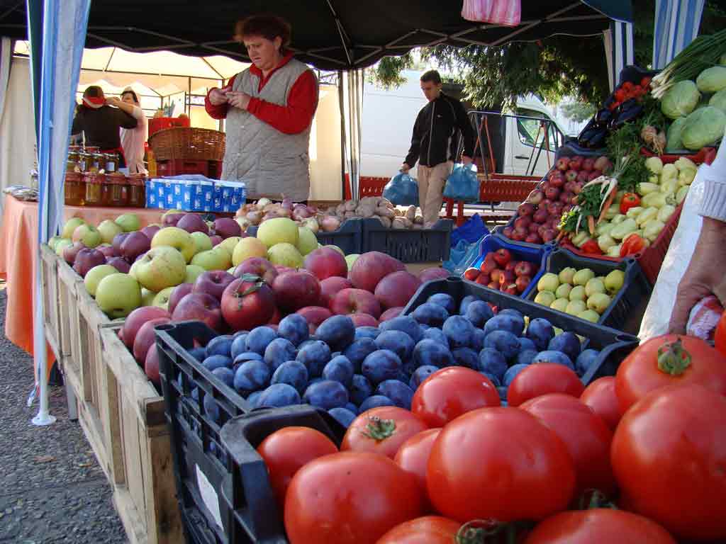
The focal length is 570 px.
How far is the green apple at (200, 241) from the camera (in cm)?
276.2
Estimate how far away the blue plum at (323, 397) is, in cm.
110.5
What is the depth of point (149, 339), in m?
1.66
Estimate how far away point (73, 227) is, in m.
3.35
